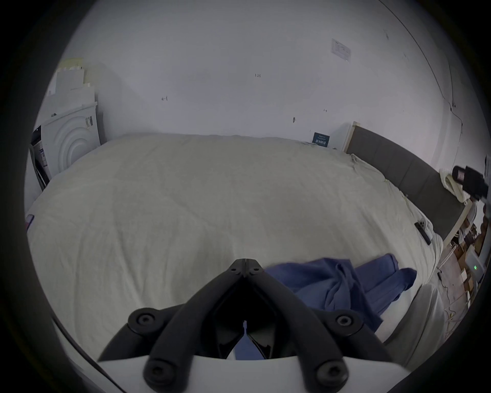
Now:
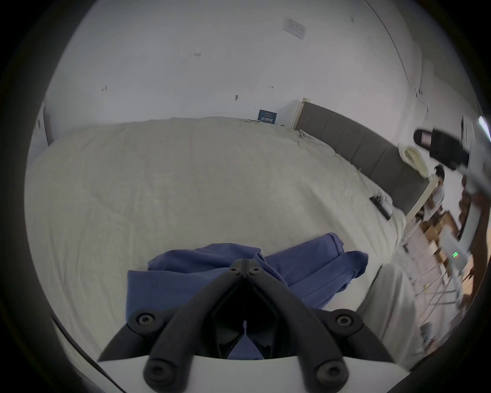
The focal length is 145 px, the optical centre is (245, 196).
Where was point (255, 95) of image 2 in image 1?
[310, 118]
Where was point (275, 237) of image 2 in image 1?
[350, 255]
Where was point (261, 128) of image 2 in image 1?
[318, 151]
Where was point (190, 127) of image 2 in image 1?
[256, 146]
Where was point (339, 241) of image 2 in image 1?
[395, 260]
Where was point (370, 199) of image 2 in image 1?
[415, 224]
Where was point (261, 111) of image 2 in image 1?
[315, 134]
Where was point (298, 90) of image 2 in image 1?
[348, 114]
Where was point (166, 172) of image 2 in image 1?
[253, 190]
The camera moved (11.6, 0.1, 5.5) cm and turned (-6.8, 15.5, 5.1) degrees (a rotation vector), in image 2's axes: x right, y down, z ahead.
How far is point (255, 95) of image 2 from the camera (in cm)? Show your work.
Same point in image 1: (310, 118)
Lens distortion: too large to triangulate
Depth: about 96.1 cm
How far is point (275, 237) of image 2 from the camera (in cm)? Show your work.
Same point in image 1: (350, 255)
Lens distortion: too large to triangulate
Depth: about 28.2 cm
